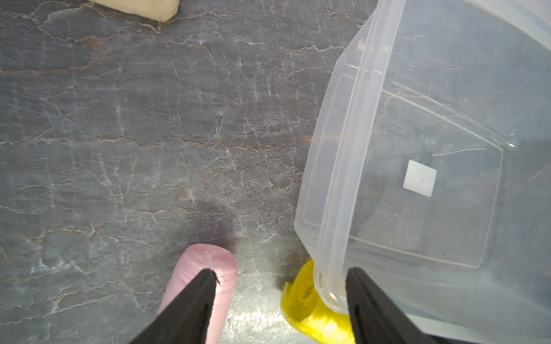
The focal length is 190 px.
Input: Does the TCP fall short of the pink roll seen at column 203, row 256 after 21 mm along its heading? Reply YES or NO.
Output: YES
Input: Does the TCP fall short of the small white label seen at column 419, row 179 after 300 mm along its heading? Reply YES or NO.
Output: NO
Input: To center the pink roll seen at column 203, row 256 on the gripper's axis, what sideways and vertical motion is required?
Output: Left by 53 mm / down by 28 mm
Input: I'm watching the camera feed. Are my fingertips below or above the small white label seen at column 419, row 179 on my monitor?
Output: Below
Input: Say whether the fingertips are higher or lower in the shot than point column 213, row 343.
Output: Higher
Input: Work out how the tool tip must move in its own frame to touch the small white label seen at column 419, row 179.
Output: Right by 164 mm / down by 22 mm / forward by 129 mm
